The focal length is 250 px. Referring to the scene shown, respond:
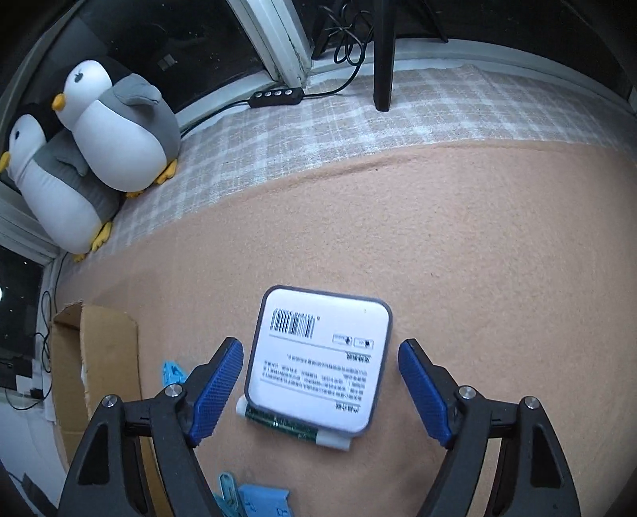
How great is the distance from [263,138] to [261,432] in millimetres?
251

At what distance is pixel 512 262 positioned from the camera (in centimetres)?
12.0

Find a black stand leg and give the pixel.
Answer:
[384, 56]

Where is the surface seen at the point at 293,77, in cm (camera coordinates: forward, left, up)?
(21.5, 3.0, 22.9)

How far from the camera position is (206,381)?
7.7 cm

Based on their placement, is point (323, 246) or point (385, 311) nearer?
point (385, 311)

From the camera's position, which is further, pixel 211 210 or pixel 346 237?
pixel 211 210

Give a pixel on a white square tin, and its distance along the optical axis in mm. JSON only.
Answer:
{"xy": [319, 358], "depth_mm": 114}

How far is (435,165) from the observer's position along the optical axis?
0.501ft

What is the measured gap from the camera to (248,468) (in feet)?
0.413

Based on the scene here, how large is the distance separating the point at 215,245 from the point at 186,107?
0.858 feet

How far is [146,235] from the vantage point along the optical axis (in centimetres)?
22.4

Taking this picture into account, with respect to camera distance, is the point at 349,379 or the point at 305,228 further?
the point at 305,228

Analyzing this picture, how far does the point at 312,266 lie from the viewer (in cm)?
15.6

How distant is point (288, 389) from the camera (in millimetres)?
113

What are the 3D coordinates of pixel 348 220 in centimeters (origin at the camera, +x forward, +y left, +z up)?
(15.8, -1.9, 3.6)

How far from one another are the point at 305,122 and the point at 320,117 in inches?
0.60

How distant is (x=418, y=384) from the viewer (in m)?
0.086

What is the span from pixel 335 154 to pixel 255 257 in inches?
4.01
